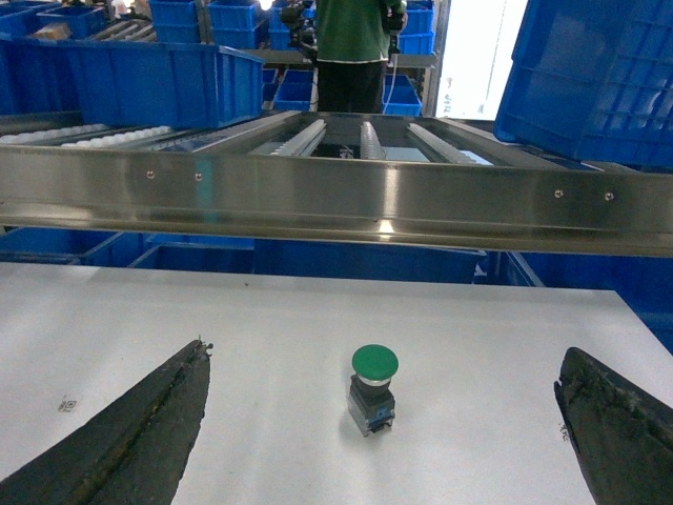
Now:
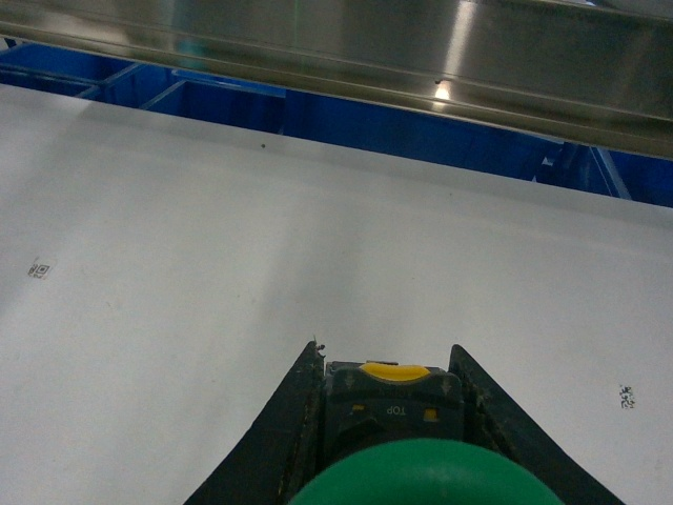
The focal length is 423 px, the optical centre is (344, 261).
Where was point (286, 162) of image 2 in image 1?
[267, 294]
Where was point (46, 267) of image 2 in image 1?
[74, 402]
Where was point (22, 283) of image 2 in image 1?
[55, 418]
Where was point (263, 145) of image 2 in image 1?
[246, 284]
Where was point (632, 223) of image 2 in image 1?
[546, 304]
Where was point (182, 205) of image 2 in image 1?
[186, 338]
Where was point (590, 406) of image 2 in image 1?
[540, 446]
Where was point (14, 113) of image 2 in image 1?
[35, 283]
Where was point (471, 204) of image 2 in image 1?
[419, 307]
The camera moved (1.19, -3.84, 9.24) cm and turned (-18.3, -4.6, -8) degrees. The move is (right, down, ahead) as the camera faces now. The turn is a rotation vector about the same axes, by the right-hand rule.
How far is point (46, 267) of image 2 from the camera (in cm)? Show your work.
In image 1: (74, 402)
Lens distortion: small
With the camera's turn undone = (74, 402) rotated by (18.3, 4.6, 8) degrees = (122, 226)
Parallax in x = 122 - 46 = 76 px
Pixels from centre = 122 - 344 = -222 px
Depth = (focal length * move right - pixels from centre * move ahead) / parallax = (423 * 1.19 - (-222) * 9.24) / 76 = (503.37 - (-2051.28)) / 76 = 2554.65 / 76 = 33.6 cm
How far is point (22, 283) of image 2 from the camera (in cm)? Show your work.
In image 1: (55, 418)
Lens distortion: small
With the camera's turn undone = (55, 418) rotated by (18.3, 4.6, 8) degrees = (106, 238)
Parallax in x = 106 - 22 = 84 px
Pixels from centre = 106 - 344 = -238 px
Depth = (focal length * move right - pixels from centre * move ahead) / parallax = (423 * 1.19 - (-238) * 9.24) / 84 = (503.37 - (-2199.12)) / 84 = 2702.49 / 84 = 32.2 cm
